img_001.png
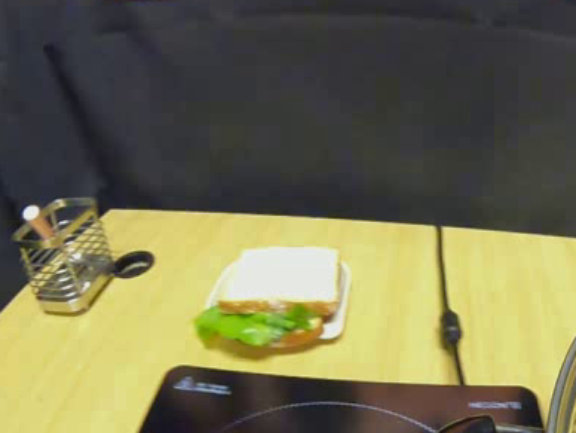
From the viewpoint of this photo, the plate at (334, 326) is 42cm away.
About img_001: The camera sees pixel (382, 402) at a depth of 28cm.
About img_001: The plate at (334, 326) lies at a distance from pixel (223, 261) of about 19cm.
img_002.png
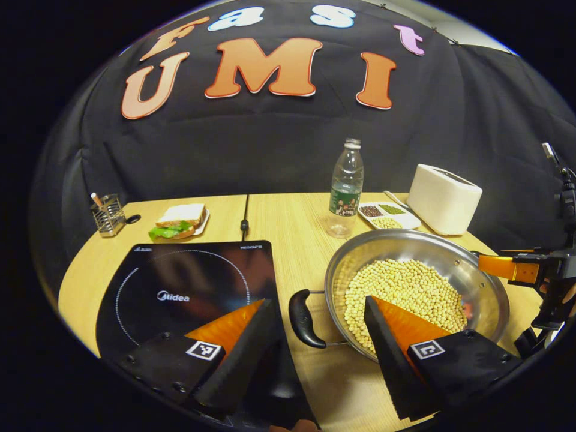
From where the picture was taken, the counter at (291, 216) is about 49cm away.
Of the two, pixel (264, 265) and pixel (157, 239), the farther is pixel (157, 239).
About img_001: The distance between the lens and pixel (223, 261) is 56cm.
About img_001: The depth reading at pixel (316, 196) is 72cm.
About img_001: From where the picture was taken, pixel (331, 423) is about 27cm away.
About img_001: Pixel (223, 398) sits 31cm from the camera.
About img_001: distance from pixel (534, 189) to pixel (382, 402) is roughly 48cm
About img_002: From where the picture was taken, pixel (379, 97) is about 53cm away.
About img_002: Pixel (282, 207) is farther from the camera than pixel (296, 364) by 37cm.
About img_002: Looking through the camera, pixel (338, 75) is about 48cm away.
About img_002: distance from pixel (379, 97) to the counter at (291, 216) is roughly 61cm
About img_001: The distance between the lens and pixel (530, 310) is 42cm.
